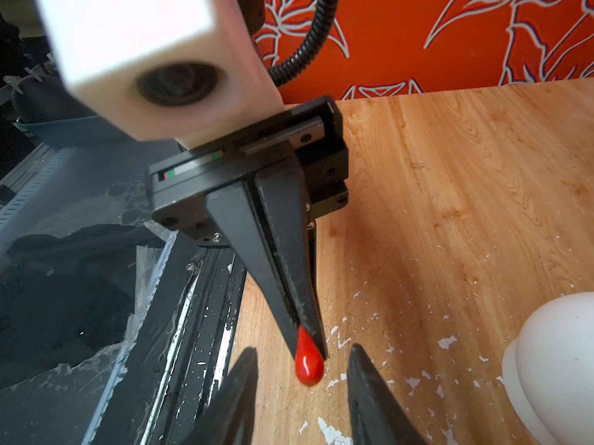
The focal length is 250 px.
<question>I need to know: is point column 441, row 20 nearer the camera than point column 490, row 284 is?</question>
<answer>No</answer>
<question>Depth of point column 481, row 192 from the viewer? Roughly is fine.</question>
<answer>36 cm</answer>
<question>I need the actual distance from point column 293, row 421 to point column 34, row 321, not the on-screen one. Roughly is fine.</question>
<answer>36 cm</answer>
